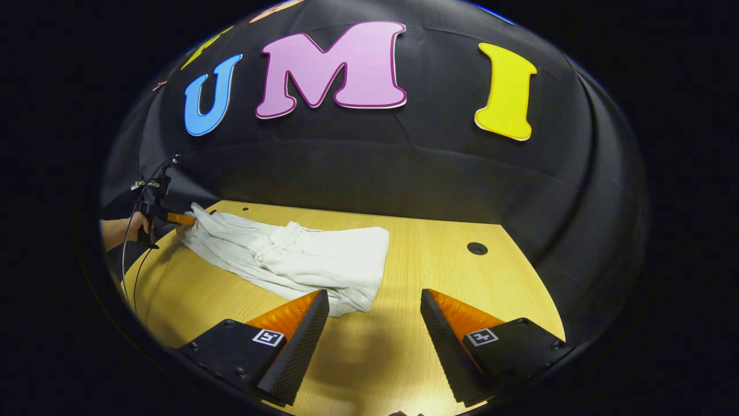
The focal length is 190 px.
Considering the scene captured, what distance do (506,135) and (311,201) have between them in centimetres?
57.2

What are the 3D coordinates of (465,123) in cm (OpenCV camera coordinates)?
(20.6, -21.9, 31.9)

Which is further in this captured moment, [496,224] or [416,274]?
[496,224]

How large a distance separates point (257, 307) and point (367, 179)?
0.41 metres

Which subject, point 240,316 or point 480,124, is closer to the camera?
point 240,316

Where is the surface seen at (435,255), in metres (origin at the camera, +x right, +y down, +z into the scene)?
(0.144, 0.108, 0.383)

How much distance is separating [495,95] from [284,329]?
514 millimetres

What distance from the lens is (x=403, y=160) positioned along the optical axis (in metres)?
0.41

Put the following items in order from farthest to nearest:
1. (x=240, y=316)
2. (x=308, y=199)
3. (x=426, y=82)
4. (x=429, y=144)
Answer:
(x=308, y=199) → (x=429, y=144) → (x=426, y=82) → (x=240, y=316)

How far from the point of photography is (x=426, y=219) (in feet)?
1.72

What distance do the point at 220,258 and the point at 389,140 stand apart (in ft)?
1.74

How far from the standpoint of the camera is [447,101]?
296mm

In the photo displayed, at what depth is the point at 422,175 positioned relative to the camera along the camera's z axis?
0.43m

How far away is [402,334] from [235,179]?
70.3 cm

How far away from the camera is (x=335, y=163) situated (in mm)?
442

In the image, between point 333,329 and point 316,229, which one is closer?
point 333,329

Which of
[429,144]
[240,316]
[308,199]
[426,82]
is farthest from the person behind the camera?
[308,199]

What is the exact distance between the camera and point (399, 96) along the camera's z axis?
309 millimetres

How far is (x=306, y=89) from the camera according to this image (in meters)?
0.31

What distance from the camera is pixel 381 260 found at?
34.2cm

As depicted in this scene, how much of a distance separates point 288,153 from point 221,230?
344 millimetres

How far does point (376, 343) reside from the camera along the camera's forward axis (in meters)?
0.20

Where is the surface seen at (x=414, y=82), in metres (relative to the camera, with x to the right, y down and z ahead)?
(0.090, -0.302, 0.281)
